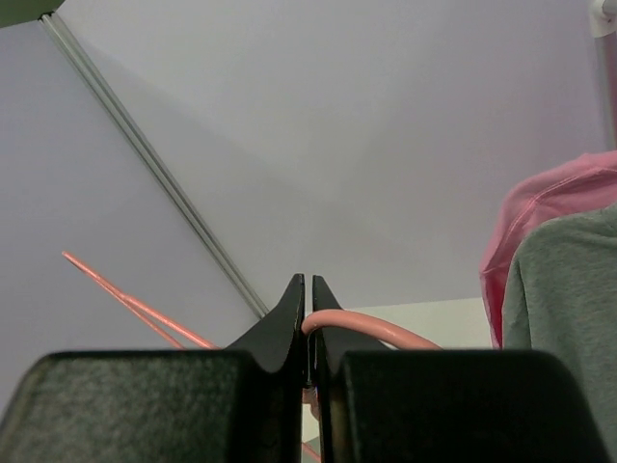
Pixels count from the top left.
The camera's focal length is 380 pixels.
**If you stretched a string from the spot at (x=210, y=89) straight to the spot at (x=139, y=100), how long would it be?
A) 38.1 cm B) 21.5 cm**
B

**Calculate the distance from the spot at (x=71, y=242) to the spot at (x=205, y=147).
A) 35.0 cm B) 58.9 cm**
A

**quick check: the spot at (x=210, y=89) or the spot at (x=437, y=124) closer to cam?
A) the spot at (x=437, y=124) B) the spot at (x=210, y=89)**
A

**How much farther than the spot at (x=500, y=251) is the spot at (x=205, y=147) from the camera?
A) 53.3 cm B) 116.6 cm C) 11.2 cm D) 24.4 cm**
A

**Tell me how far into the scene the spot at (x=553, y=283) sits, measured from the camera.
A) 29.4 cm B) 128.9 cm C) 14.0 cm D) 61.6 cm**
A

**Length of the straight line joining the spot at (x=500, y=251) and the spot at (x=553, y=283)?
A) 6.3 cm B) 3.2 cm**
A

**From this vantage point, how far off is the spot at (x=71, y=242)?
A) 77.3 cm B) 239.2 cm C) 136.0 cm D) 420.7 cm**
A

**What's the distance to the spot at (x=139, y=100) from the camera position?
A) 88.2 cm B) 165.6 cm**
A

